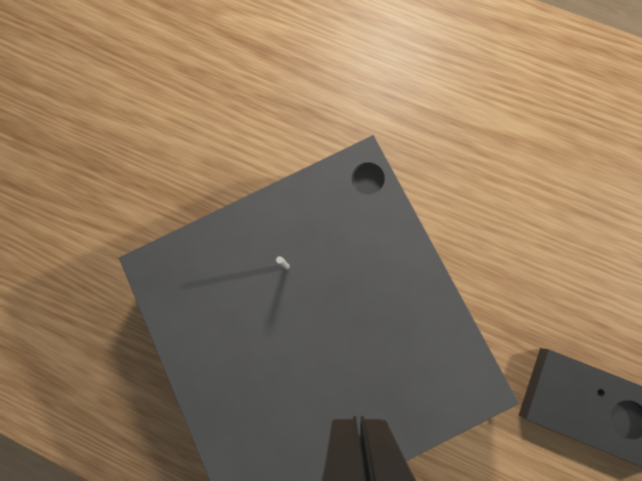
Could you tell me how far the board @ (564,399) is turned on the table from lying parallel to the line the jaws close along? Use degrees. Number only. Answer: 21
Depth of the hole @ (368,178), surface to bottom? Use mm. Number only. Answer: 11
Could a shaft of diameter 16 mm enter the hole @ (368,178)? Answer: Yes.
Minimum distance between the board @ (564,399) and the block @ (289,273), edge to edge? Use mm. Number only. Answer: 26
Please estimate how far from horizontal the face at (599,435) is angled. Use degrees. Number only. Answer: 0
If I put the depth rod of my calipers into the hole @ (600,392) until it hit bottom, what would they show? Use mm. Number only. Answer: 6
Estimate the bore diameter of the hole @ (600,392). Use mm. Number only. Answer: 6
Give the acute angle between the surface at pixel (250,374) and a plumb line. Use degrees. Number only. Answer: 90
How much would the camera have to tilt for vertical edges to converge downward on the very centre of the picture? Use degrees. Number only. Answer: 10
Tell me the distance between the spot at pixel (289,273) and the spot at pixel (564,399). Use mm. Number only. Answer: 226
